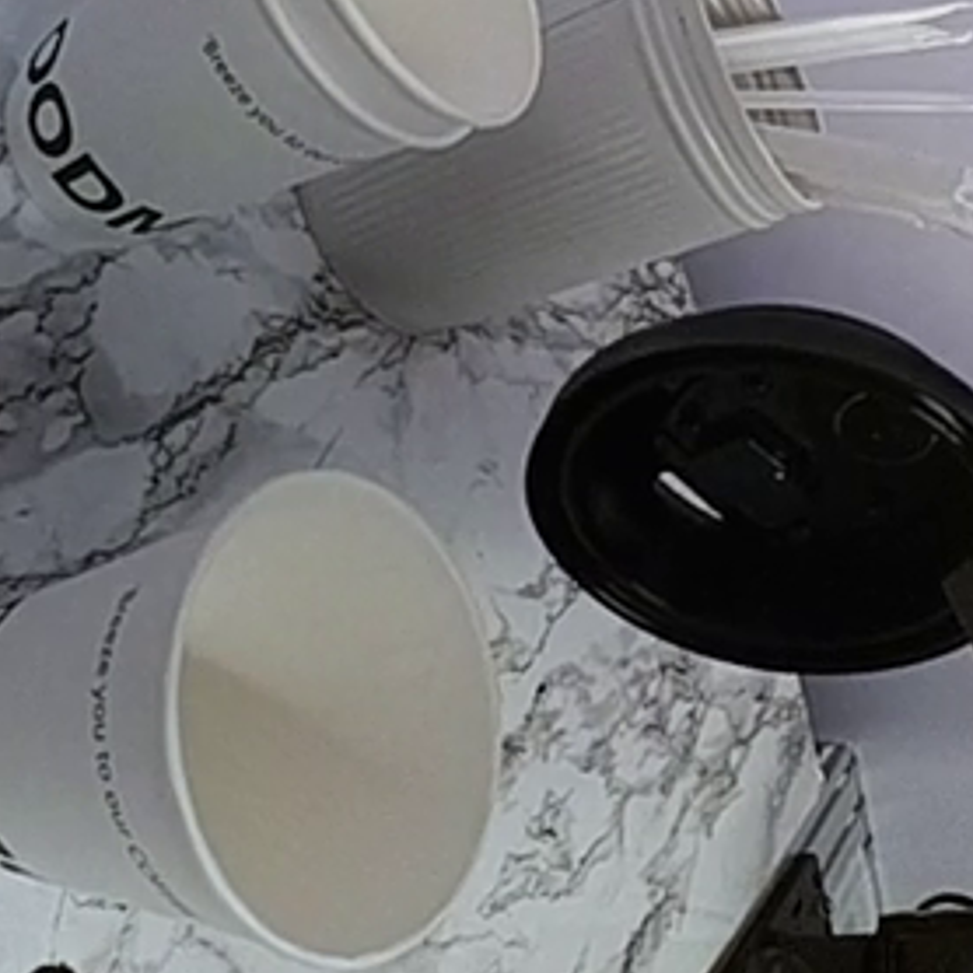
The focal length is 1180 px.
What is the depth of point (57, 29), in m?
0.297
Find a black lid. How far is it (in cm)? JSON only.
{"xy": [768, 481], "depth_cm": 20.1}
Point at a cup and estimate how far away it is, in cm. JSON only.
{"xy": [229, 733], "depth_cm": 26.9}
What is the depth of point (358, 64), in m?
0.232
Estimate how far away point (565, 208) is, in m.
0.357
